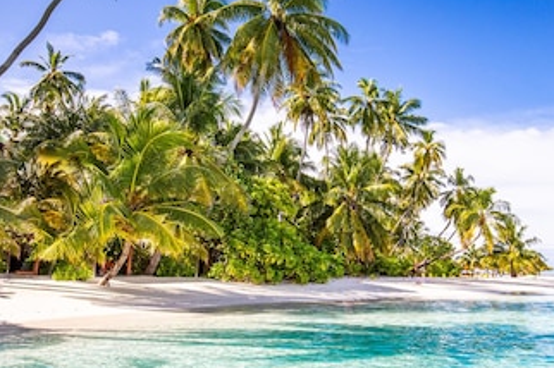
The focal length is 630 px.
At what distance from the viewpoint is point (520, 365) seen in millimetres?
10763

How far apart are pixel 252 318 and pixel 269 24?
42.0ft

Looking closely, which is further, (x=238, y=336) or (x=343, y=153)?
(x=343, y=153)

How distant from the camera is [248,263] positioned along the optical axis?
26.7 meters

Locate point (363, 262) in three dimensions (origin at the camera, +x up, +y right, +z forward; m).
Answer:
(-4.95, 5.59, 40.70)

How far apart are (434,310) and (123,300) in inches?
420

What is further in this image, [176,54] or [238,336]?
[176,54]

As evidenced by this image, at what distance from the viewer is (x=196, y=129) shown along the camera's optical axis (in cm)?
2546

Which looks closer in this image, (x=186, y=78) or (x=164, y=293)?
(x=164, y=293)

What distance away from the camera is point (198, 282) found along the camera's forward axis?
84.3 feet

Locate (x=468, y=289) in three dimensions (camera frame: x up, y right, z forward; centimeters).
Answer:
(-575, 1054, 3488)

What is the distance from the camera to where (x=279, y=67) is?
1013 inches

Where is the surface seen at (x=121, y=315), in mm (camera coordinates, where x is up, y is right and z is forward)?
(-3396, -4050, 16779)

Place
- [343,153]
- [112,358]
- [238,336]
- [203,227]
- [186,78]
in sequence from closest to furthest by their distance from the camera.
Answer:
[112,358], [238,336], [203,227], [186,78], [343,153]

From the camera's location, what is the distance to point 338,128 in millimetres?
41613

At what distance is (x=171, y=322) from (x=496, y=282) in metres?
32.7

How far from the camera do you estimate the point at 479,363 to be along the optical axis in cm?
1086

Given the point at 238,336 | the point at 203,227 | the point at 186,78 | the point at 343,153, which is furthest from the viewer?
the point at 343,153

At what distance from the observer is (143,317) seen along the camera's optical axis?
16677 mm

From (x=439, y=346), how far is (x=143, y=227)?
365 inches

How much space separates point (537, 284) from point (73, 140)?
35091mm

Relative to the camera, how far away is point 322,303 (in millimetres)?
23424

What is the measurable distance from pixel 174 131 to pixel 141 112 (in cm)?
148
